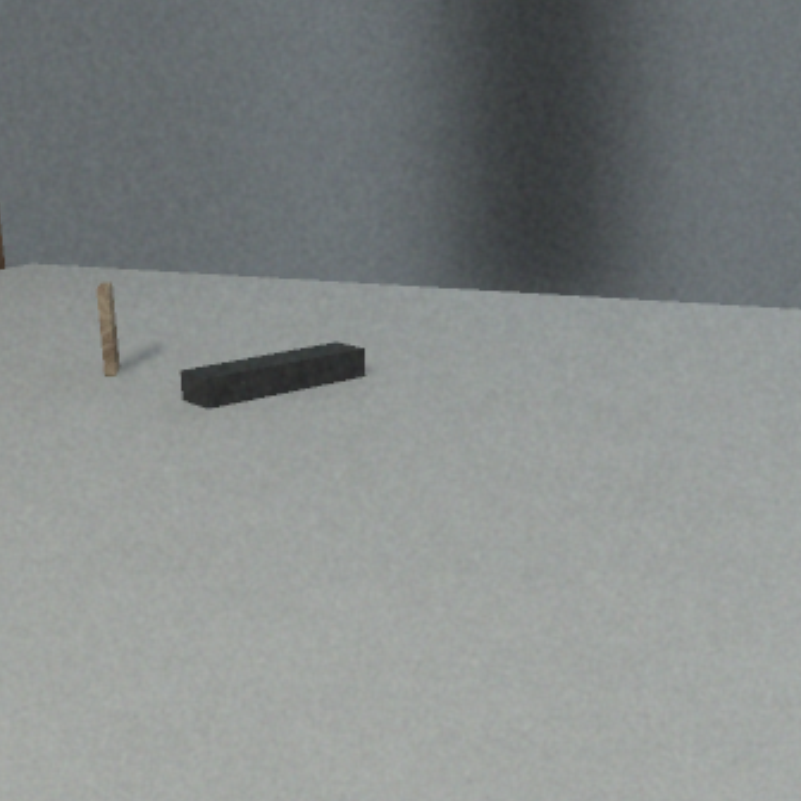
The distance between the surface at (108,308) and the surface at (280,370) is 13.9 cm.
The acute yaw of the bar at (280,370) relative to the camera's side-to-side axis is 38 degrees.
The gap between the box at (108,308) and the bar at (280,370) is 9.3 cm.
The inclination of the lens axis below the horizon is 14 degrees.
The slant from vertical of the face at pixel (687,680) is 90 degrees.
